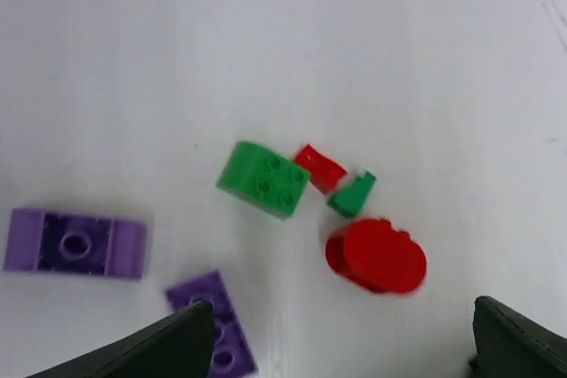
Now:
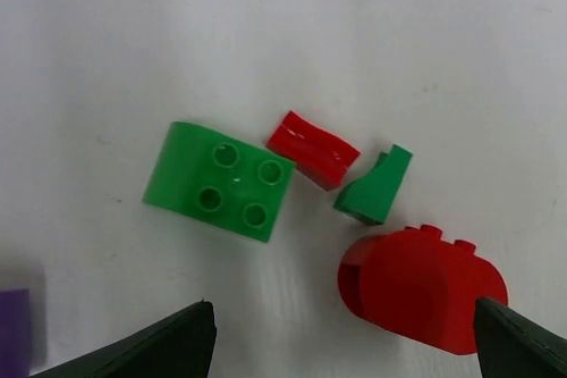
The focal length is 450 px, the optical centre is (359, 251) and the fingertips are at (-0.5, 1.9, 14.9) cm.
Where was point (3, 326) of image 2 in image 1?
[132, 239]
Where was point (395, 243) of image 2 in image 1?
[364, 224]
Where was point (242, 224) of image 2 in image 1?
[279, 202]
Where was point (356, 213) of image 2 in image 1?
[340, 209]
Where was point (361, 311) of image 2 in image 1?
[339, 267]
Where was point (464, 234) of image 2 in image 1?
[403, 231]
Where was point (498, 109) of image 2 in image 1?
[428, 158]
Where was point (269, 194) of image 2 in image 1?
[295, 188]
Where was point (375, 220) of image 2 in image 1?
[352, 214]
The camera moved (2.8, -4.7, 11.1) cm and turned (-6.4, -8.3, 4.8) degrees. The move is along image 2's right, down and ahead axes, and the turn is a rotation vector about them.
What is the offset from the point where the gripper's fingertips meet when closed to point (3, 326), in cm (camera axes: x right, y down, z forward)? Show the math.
Same point in image 1: (132, 239)
Lens distortion: small
Corrected for the turn = (132, 239) rotated by (6.4, 8.3, -4.8) degrees = (205, 206)
Parallax in x = 205 - 3 = 202 px
Pixels from centre = 205 - 359 = -154 px
Depth = (focal length * move right - pixels from centre * move ahead) / parallax = (450 * 2.8 - (-154) * 11.1) / 202 = (1260 - (-1709.4)) / 202 = 2969.4 / 202 = 14.7 cm
Right of the camera ≈ -11.8 cm
Down from the camera ≈ 2.5 cm
From the fingertips = (right, down, depth) - fingertips = (-11.8, 2.5, 14.7) - (-0.5, 1.9, 14.9) = (-11.3, 0.6, -0.2) cm
Would closing now pinch that exact spot? no
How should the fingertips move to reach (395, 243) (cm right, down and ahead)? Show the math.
Same point in image 1: (364, 224)
Lens distortion: small
Corrected for the turn = (364, 224) rotated by (6.4, 8.3, -4.8) degrees = (426, 169)
Parallax in y = 169 - 243 = -74 px
Pixels from centre = 169 - 251 = -82 px
Depth = (focal length * move down - pixels from centre * move ahead) / parallax = (450 * (-4.7) - (-82) * 11.1) / (-74) = (-2115 - (-910.2)) / (-74) = -1204.8 / (-74) = 16.3 cm
Right of the camera = (x - centre x) * depth / focal length = (395 - 359) * 16.3 / 450 = 1.3 cm
Down from the camera = (y - centre y) * depth / focal length = (243 - 251) * 16.3 / 450 = -0.3 cm
From the fingertips = (right, down, depth) - fingertips = (1.3, -0.3, 16.3) - (-0.5, 1.9, 14.9) = (1.8, -2.2, 1.4) cm
Would closing now pinch that exact spot? no
